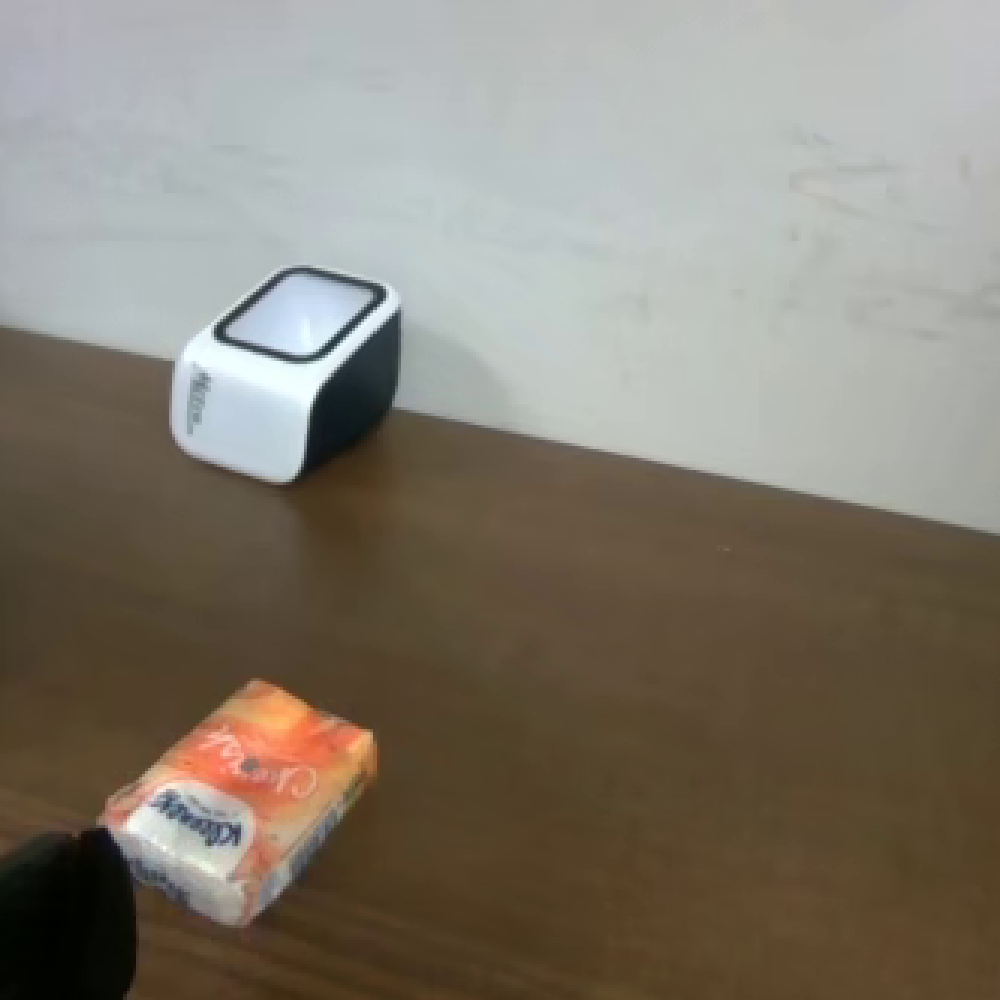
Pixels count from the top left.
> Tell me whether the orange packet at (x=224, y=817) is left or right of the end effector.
left
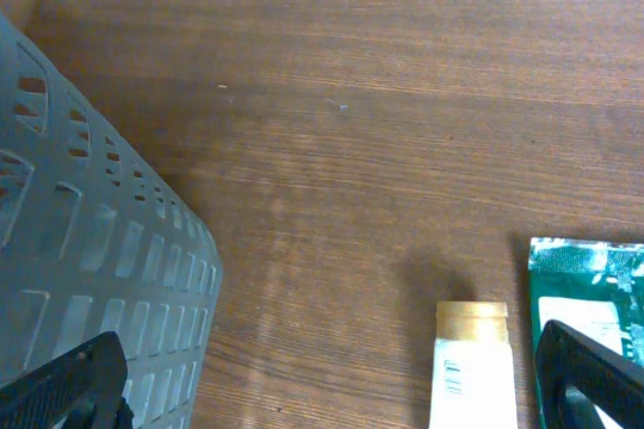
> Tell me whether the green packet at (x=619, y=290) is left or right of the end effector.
right
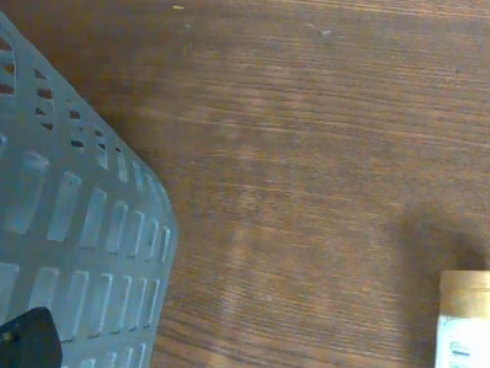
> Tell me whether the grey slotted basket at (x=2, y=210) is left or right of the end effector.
left
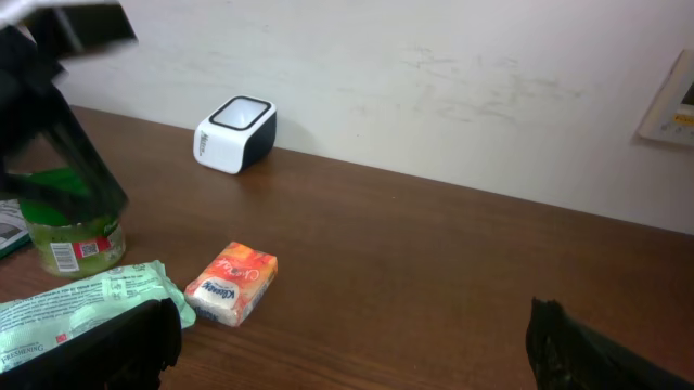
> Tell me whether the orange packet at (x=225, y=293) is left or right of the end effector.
left
